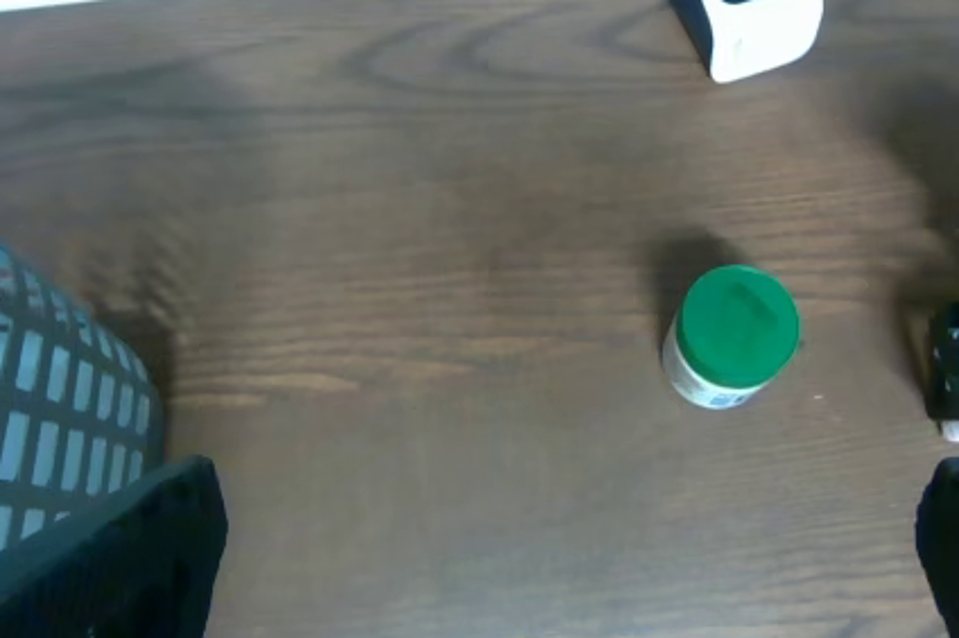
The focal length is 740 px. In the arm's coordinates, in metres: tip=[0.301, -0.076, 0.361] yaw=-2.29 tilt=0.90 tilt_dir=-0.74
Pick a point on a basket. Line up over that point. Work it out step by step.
Basket: pixel (1, 421)
Going straight down, the gripper lands at: (547, 566)
Offset right in the picture ≈ -0.218 m
Offset up in the picture ≈ 0.046 m
Picture right, in the arm's axes = (cos(yaw), sin(yaw)) = (cos(-2.29), sin(-2.29)) = (-0.659, -0.752)
Picture up, in the arm's axes = (-sin(yaw), cos(yaw)) = (0.752, -0.659)
Move = offset right × picture right + offset up × picture up = -0.218 × (-0.659, -0.752) + 0.046 × (0.752, -0.659) = (0.178, 0.134) m
Goal = tip + move = (0.301, -0.076) + (0.178, 0.134) = (0.479, 0.058) m
Distance to move = √(0.178² + 0.134²) = 0.223 m
Lined up already (within 0.02 m)? 0.223 ≥ 0.02, so no
